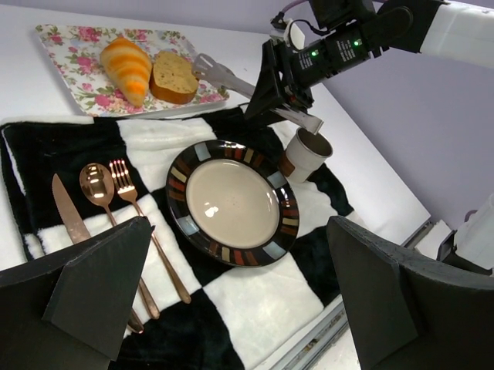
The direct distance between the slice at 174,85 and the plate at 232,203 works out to 250 millimeters.
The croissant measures 100 millimeters across.
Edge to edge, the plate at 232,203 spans 218 millimeters.
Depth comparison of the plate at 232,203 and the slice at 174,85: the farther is the slice.
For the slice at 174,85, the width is 85 millimeters.
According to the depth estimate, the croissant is 493 millimeters from the camera.
